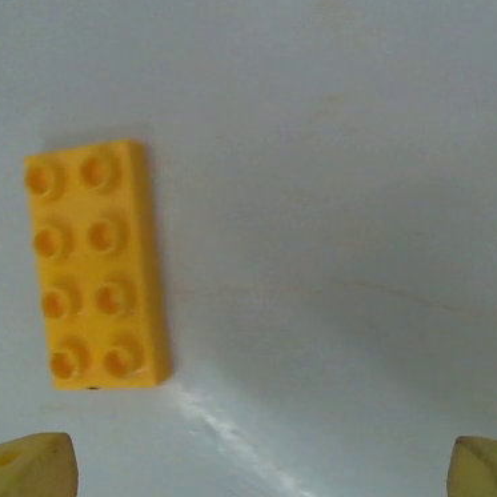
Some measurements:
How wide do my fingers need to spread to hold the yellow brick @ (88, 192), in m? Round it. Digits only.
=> 0.03
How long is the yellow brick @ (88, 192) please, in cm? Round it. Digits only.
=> 6
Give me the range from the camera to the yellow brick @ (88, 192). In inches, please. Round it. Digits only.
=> 5
